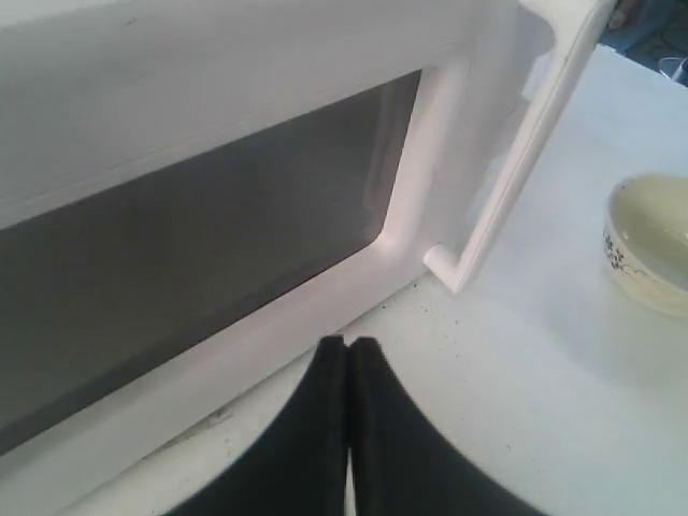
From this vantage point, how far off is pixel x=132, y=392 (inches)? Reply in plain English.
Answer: Maybe 9.6 inches.
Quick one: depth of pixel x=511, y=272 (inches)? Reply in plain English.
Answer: The camera is 15.9 inches from pixel x=511, y=272.
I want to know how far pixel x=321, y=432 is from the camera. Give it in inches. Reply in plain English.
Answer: About 3.1 inches from the camera.
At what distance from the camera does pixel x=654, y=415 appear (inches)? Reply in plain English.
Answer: It's about 13.0 inches away.
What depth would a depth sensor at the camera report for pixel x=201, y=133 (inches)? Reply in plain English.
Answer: It's roughly 6.4 inches from the lens.
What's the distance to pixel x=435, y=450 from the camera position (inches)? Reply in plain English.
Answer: It's about 2.9 inches away.
